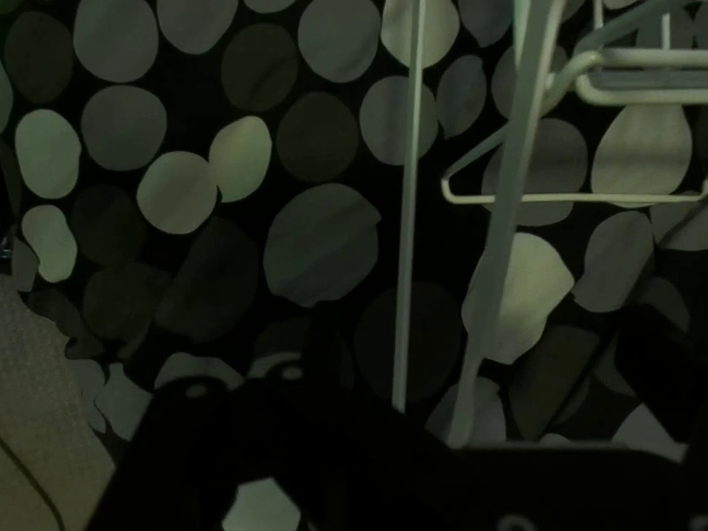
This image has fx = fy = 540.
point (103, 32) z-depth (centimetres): 35
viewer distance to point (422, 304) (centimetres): 36
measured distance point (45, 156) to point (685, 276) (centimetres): 44
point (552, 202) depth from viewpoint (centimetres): 38
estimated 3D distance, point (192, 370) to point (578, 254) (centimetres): 28
